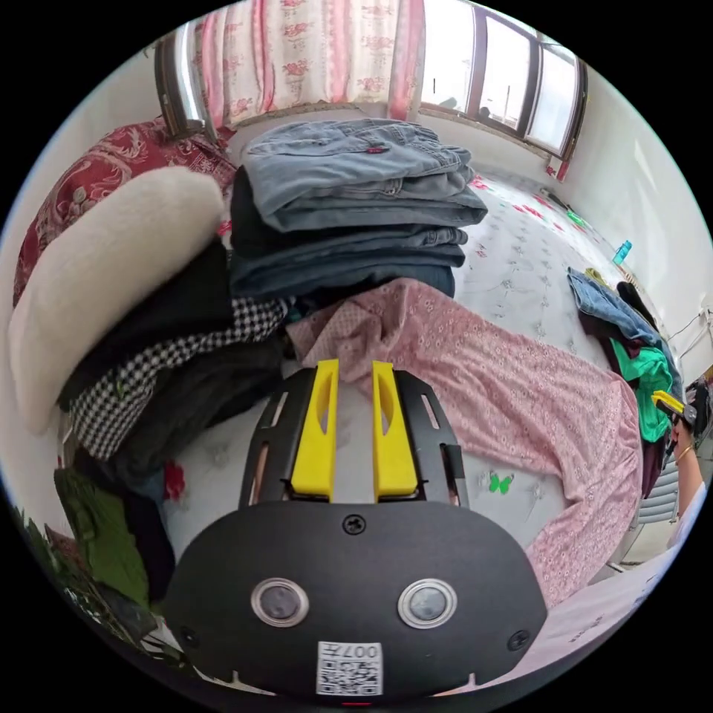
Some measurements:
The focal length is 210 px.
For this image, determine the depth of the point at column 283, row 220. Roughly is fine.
approximately 0.15 m
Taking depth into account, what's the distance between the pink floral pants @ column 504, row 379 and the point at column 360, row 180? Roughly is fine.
approximately 0.34 m
